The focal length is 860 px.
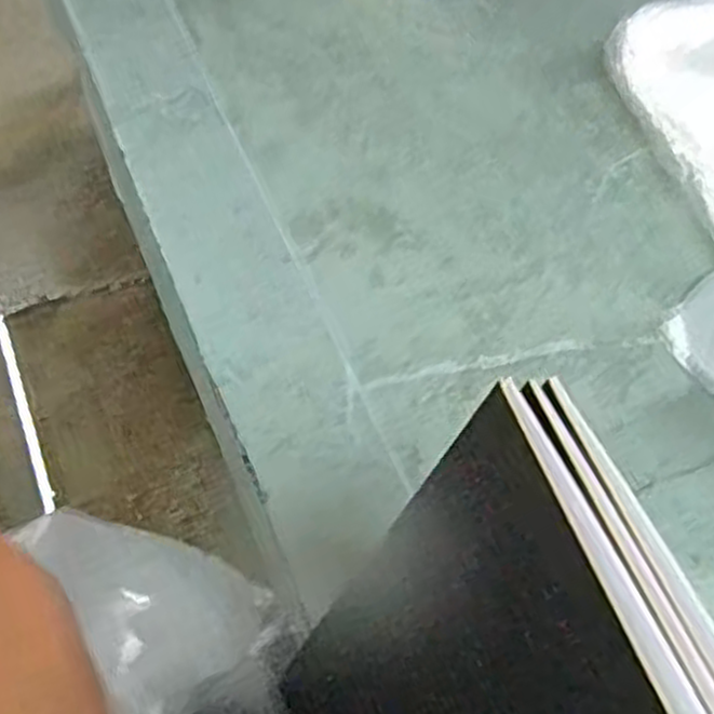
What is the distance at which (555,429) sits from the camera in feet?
0.655

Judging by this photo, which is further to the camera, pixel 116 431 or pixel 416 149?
pixel 116 431

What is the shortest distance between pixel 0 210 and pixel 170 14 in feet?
3.903

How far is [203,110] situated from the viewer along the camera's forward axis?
51.3 centimetres

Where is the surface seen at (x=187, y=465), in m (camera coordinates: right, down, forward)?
(-0.257, 0.163, 1.298)

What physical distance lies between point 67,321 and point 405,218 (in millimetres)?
1114

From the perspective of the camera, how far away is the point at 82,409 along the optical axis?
4.653ft

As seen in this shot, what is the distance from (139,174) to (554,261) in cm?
23.9

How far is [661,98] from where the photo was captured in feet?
1.592

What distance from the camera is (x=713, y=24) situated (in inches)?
20.00

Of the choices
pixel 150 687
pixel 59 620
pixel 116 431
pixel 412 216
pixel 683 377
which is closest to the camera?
pixel 59 620

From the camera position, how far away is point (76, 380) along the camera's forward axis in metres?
1.433

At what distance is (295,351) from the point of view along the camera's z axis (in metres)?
0.428

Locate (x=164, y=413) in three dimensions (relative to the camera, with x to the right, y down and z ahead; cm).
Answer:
(-30.1, 8.7, 133.3)

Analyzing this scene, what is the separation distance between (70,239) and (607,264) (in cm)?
129.2

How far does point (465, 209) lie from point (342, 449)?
6.25 inches

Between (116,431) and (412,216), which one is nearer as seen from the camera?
(412,216)

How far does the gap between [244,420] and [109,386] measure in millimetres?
1056

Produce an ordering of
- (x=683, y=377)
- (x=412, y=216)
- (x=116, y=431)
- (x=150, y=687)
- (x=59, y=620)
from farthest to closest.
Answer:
(x=116, y=431), (x=412, y=216), (x=683, y=377), (x=150, y=687), (x=59, y=620)

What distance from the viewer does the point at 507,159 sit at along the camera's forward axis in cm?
49.4

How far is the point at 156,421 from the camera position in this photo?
4.391ft

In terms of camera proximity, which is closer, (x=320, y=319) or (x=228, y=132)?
(x=320, y=319)

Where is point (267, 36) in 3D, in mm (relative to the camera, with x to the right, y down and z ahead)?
(-60, -213, 556)
